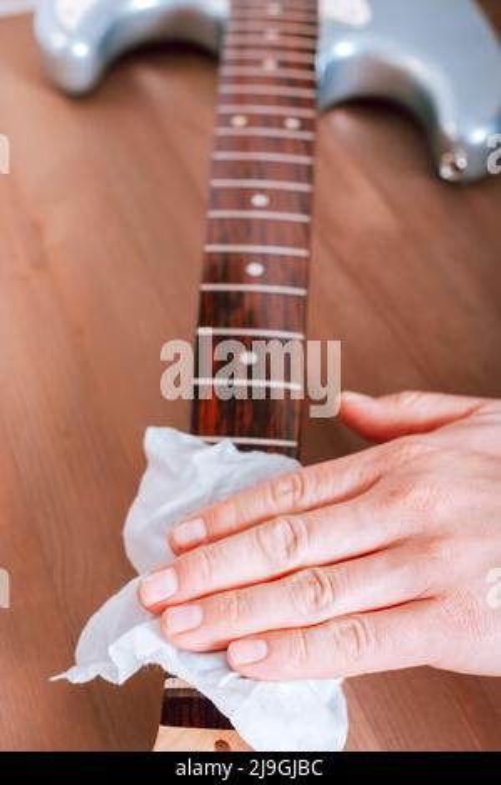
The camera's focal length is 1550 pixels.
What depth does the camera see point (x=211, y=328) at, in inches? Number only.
25.7
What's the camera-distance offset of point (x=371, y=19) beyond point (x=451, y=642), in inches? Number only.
10.1
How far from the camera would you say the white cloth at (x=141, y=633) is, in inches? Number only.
22.1
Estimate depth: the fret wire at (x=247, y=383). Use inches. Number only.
25.0
